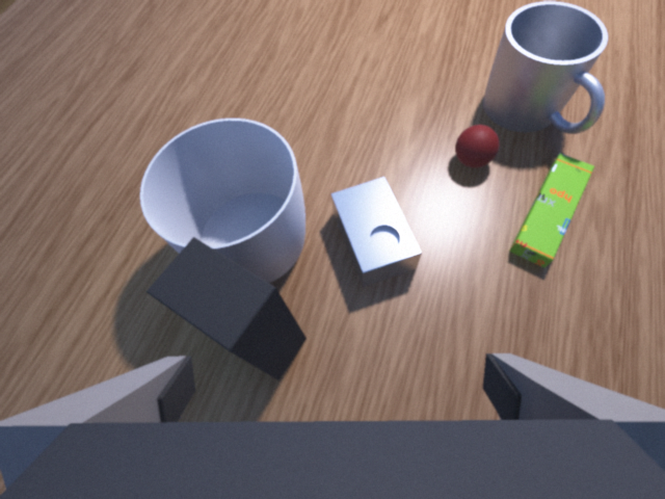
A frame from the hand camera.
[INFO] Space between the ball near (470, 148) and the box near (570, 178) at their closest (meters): 0.05 m
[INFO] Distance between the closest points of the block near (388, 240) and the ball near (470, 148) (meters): 0.08 m
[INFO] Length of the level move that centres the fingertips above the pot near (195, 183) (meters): 0.17 m
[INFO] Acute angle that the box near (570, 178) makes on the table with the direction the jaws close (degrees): 57°
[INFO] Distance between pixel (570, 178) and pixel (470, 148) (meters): 0.09 m
